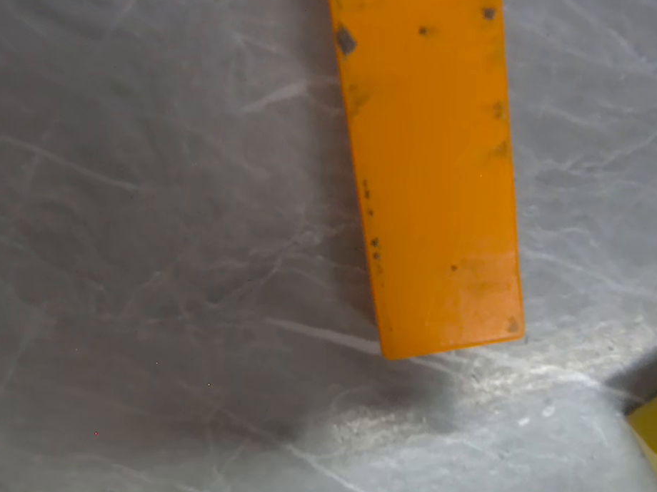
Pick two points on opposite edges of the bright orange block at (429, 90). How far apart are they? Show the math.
True span ≈ 2.7 cm
Edges: (345, 103), (505, 80)
Span in pixels = √((505 − 345)² + (103 − 80)²) = 162 px
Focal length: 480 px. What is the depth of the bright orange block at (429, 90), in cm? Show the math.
Depth = focal length × true span ÷ span in pixels = 480 × 2.7 ÷ 162 = 8.0 cm
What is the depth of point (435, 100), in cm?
8.1
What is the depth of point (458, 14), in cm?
7.8
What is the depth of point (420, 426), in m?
0.113
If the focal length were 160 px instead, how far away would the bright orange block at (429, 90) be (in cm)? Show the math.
Depth = focal length × true span ÷ span in pixels = 160 × 2.7 ÷ 162 = 2.7 cm
